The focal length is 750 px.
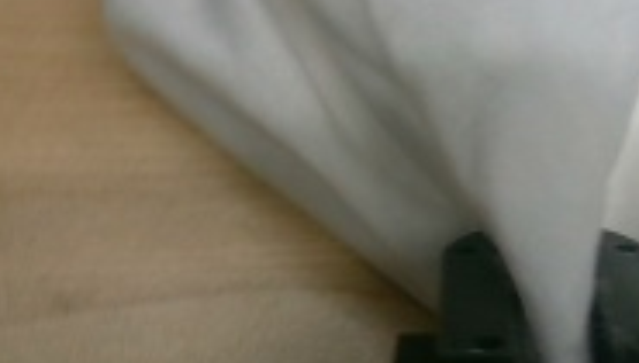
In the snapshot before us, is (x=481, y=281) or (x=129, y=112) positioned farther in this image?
(x=129, y=112)

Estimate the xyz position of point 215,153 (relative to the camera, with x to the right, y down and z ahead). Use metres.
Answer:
(-0.016, -0.004, 0.127)

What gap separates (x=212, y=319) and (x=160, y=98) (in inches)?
1.47

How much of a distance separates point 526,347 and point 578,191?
2.4 cm

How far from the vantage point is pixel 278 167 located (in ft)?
0.371

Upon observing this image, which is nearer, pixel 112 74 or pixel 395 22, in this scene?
pixel 395 22

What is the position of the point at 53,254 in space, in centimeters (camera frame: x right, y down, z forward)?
(-4.3, 1.2, 13.4)

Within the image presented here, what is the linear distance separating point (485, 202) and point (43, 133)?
8.3cm

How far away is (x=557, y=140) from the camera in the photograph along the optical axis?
97 millimetres

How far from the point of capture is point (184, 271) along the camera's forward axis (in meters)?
0.132

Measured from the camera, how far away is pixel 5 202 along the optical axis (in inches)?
5.41

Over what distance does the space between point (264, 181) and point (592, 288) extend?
0.187 feet

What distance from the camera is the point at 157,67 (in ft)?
0.398

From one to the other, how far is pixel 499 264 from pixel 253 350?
50 millimetres

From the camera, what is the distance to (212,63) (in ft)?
0.372

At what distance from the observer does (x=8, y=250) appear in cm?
13.4

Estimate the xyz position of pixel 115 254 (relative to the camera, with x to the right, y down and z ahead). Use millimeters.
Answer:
(-33, 13, 134)

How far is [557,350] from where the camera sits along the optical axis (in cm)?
8.1

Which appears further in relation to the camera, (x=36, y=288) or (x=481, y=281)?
(x=36, y=288)

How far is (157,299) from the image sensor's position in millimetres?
130
